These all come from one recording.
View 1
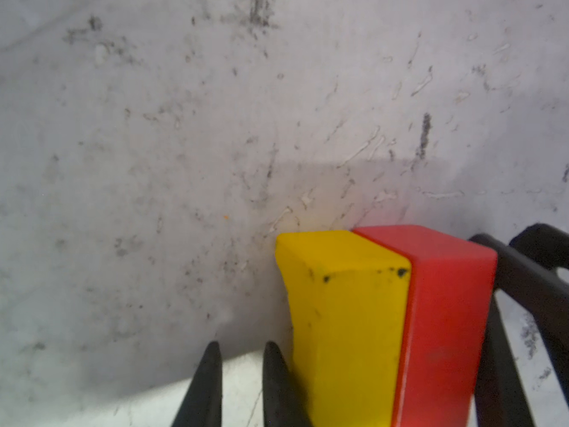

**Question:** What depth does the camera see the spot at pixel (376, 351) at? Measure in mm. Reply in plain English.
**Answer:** Around 84mm.

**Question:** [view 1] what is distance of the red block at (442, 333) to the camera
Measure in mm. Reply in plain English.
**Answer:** 91mm from the camera.

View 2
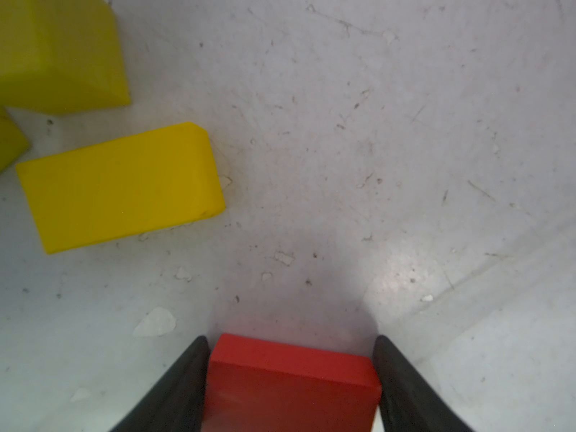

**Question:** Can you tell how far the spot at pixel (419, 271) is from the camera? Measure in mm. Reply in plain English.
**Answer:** Approximately 92mm.

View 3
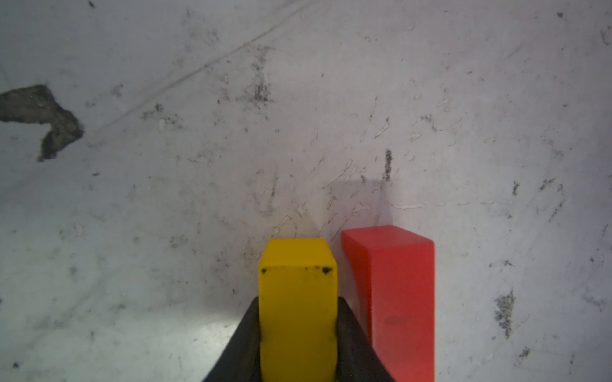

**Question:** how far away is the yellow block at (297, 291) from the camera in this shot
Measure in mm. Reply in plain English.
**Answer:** Estimated at 75mm.

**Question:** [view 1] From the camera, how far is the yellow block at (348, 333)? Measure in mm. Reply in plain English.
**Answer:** Close to 79mm.

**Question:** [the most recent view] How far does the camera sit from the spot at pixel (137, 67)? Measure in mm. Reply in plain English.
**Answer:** Somewhere near 91mm.

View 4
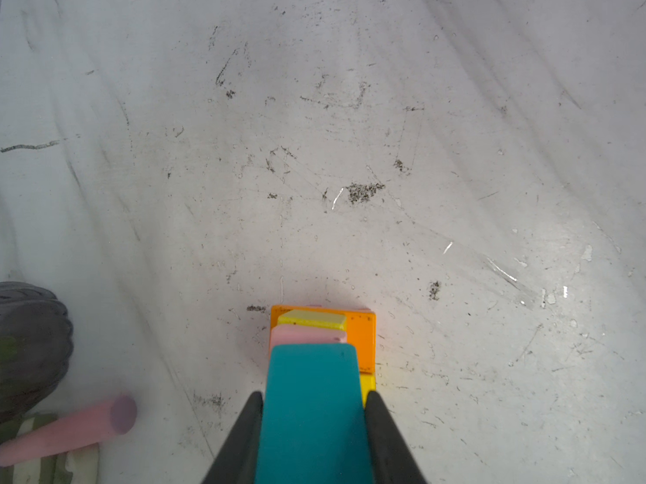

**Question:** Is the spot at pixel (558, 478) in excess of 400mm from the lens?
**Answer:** No

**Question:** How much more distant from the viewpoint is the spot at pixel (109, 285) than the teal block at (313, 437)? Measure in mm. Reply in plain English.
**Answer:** About 173mm further away.

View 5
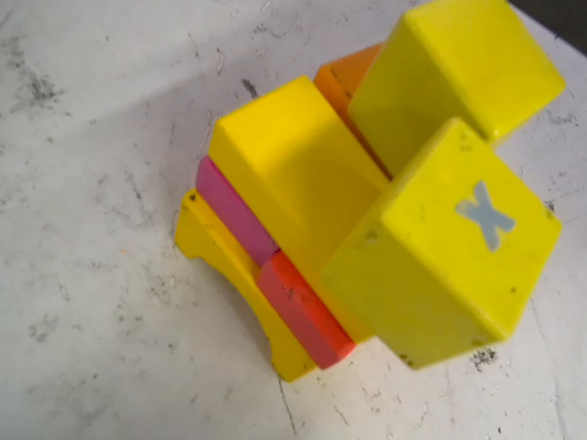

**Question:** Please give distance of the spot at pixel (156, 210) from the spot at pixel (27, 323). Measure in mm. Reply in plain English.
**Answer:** Roughly 48mm.

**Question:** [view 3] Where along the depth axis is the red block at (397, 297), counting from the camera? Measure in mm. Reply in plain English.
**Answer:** Close to 85mm.

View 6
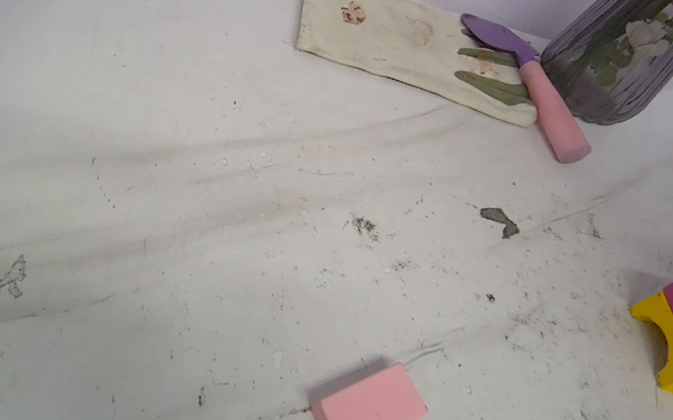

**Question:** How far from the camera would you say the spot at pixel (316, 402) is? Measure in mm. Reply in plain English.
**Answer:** It's about 289mm away.

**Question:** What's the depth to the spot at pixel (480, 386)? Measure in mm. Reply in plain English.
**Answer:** Looks like 350mm.

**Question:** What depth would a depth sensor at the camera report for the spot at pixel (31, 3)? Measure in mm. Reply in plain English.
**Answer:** The depth is 378mm.

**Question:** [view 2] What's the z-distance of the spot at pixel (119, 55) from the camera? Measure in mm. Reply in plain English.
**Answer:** About 82mm from the camera.

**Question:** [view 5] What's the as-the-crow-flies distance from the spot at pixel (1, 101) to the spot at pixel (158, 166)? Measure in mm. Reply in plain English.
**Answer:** Approximately 48mm.

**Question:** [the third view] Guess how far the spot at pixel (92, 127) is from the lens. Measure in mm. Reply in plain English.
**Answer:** 90mm.

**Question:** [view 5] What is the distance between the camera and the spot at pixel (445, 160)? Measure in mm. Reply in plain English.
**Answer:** The depth is 81mm.

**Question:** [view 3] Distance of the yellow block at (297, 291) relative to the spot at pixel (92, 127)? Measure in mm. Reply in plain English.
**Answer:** My estimate is 104mm.

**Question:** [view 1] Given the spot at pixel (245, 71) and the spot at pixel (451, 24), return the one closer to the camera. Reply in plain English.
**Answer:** The closer one is the spot at pixel (245, 71).

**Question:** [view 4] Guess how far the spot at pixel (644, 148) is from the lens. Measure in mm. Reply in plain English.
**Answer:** 198mm from the camera.

